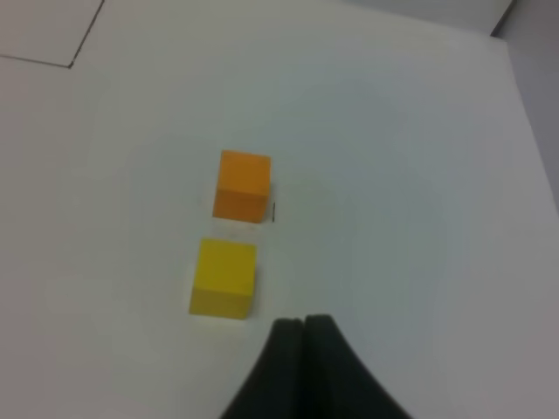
How far away does the spot at pixel (541,367) sit from the point where this was shot? Use centimetres.
~39.3 cm

Is the spot at pixel (327,169) or is the spot at pixel (327,265) the farther one from the camera?
the spot at pixel (327,169)

Estimate the distance between the camera and the spot at pixel (76,243). Use centimetres.
~39.0 cm

what depth is the spot at pixel (110,81) at
Use centimetres.
~50.2 cm

What's the z-distance of the spot at pixel (182,188) from the camera? Use centimetres.
~43.9 cm

Depth reading at the spot at pixel (184,246)? Use centimetres.
~40.6 cm

What's the straight distance from the spot at pixel (182,188) over to the spot at pixel (327,169)? Use centimetres.
~13.5 cm

